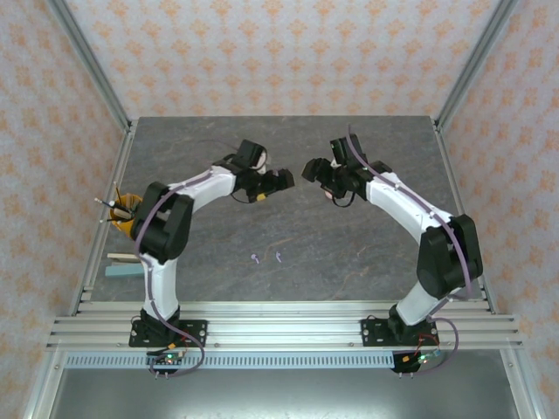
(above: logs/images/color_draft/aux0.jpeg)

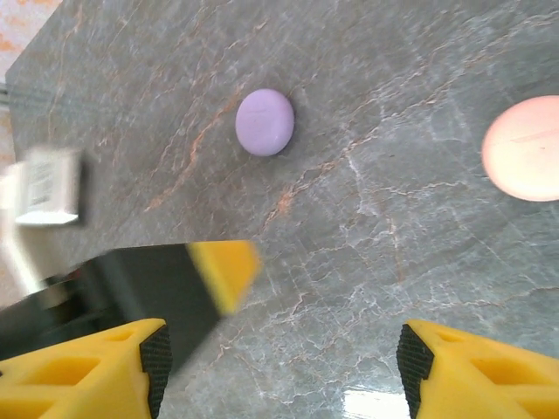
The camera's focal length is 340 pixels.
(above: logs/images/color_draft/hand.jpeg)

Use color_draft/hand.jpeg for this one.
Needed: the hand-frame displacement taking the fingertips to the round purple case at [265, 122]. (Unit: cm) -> 1.3 centimeters to the left, 1.9 centimeters up and 17.9 centimeters forward
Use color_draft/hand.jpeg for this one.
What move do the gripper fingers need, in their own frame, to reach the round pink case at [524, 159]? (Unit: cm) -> 11.3 centimeters to the right, 2.3 centimeters up and 8.4 centimeters forward
